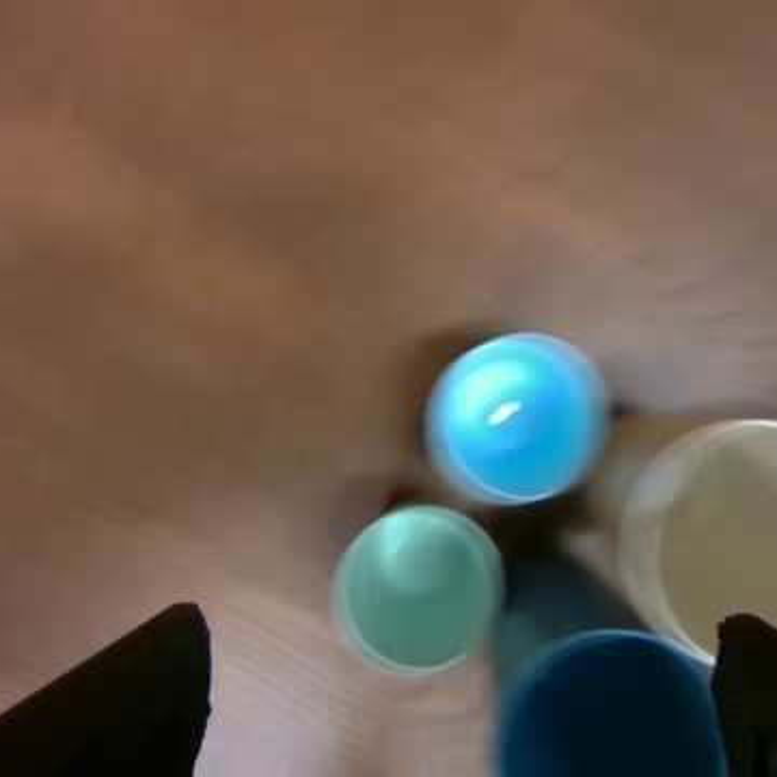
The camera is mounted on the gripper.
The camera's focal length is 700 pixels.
Question: Does the direction the gripper faces take it within 4.2 centimetres of the blue bowl at (516,406)? (Y/N)
Answer: N

Question: Along the gripper's forward direction, how far do the fingertips have left to the blue bowl at (516,406)?
Answer: about 24.0 centimetres

Question: In the direction the gripper is pointing, how far off is the teal cup at (419,579)?
Answer: about 20.0 centimetres

